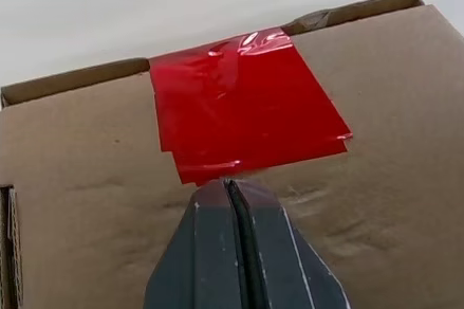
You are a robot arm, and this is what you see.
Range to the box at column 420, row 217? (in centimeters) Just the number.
10.0
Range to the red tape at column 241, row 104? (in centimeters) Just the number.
12.3
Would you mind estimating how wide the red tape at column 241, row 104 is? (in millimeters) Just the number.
49
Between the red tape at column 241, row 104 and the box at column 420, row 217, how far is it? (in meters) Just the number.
0.056
